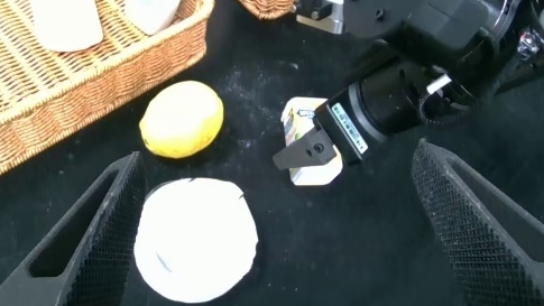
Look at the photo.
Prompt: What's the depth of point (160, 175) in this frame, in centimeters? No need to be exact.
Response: 34 centimeters

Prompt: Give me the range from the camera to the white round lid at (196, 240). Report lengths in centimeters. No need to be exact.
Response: 30 centimeters

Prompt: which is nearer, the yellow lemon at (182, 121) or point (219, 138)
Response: the yellow lemon at (182, 121)

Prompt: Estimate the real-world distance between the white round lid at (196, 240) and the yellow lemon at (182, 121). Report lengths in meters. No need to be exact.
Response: 0.10 meters

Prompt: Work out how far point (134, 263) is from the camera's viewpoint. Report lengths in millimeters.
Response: 295 millimeters

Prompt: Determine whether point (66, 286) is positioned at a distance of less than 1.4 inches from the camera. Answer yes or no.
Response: no

